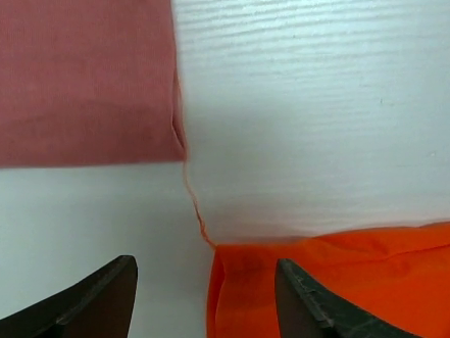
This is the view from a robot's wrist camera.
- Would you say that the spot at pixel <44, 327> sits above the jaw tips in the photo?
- No.
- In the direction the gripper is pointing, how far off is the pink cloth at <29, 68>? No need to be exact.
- 64 millimetres more.
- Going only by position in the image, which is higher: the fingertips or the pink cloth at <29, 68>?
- The pink cloth at <29, 68> is higher in the image.
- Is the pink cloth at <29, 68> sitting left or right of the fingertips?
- Left, no doubt.
